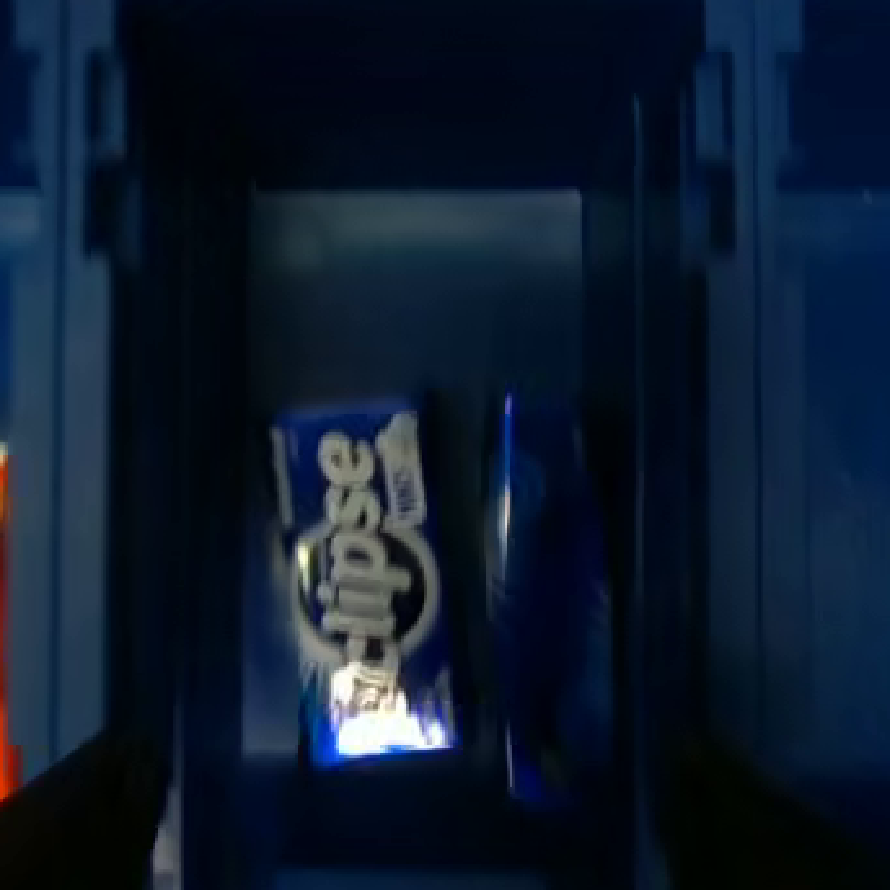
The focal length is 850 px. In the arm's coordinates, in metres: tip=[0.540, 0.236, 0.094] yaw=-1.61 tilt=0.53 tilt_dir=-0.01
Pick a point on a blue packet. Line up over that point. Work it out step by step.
Blue packet: at (366, 604)
Going straight down, the gripper lands at: (426, 635)
Gap right in the image ~ -0.012 m
Gap up in the image ~ 0.006 m
Image right, in the arm's axes = (cos(yaw), sin(yaw)) = (cos(-1.61), sin(-1.61)) = (-0.039, -0.999)
Image up, in the arm's axes = (-sin(yaw), cos(yaw)) = (0.999, -0.039)
Move = gap right * image right + gap up * image up = -0.012 * (-0.039, -0.999) + 0.006 * (0.999, -0.039) = (0.006, 0.012) m
Goal = tip + move = (0.540, 0.236) + (0.006, 0.012) = (0.546, 0.248) m
Length of the move = sqrt(0.006**2 + 0.012**2) = 0.013 m
Lined up before moving (within 0.02 m)? 0.013 < 0.02, so yes
